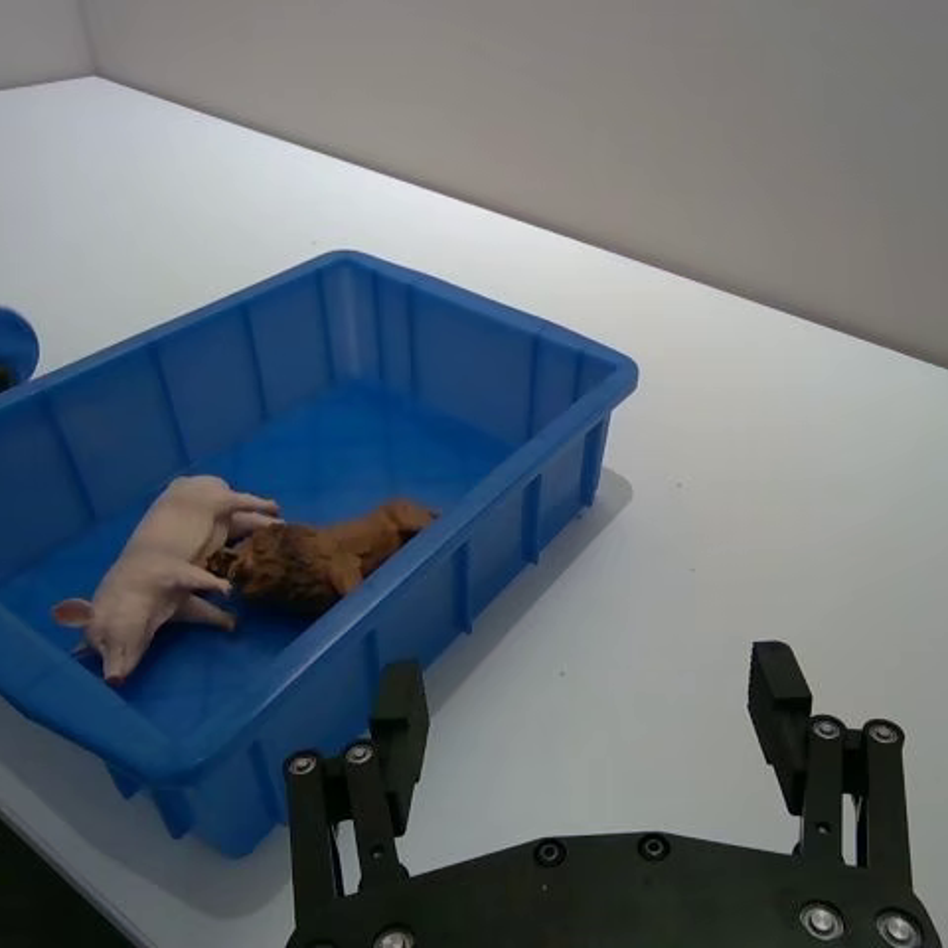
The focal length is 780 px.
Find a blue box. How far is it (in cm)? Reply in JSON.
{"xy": [352, 384], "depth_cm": 42.5}
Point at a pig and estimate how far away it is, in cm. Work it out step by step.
Location: (158, 577)
Opposite edges: (103, 659), (258, 495)
Apparent span = √((258 - 103)² + (659 - 495)²) = 226 px
Real span ≈ 8.1 cm
Distance = focal length · real span / apparent span = 780 · 8.1 / 226 = 28.0 cm
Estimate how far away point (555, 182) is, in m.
0.597
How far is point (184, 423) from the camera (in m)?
0.348
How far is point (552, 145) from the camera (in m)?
0.582
